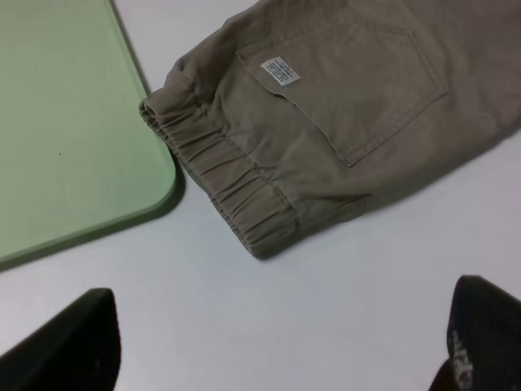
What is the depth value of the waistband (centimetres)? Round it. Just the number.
38

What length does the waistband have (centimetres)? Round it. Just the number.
16

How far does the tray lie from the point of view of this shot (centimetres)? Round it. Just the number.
44

